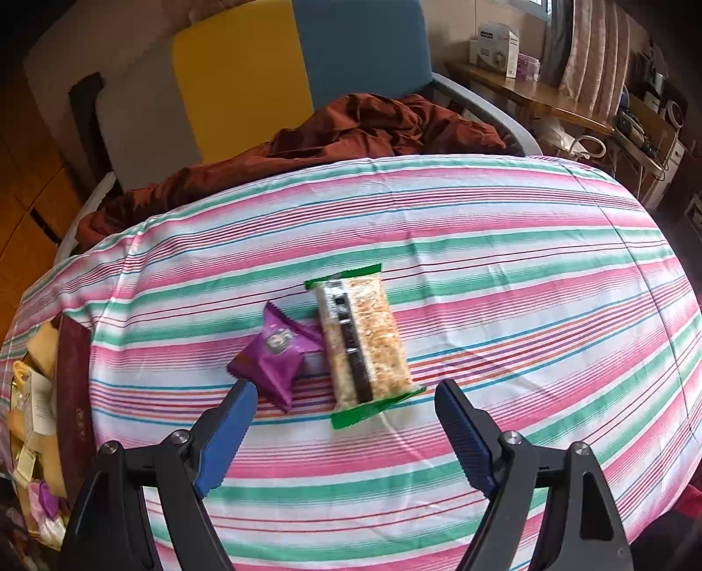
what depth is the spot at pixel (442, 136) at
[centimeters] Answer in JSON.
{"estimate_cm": 41.7}

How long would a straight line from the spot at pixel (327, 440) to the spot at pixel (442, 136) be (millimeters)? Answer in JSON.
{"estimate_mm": 525}

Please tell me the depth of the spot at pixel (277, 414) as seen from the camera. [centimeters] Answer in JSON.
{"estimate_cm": 17.2}

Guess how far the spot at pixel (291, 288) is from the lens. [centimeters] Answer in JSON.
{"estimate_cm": 22.2}

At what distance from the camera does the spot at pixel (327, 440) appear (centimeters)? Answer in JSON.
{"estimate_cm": 16.0}

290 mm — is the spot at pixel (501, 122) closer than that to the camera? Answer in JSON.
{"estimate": false}

